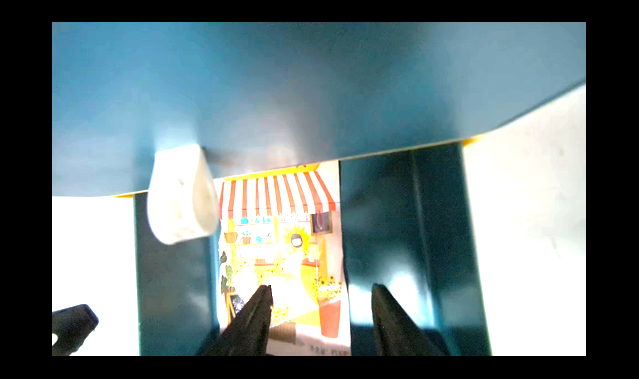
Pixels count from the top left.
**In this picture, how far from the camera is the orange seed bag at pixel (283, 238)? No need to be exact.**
It's roughly 16 cm from the lens.

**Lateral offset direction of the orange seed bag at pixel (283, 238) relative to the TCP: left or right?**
Left, as far as I can tell.

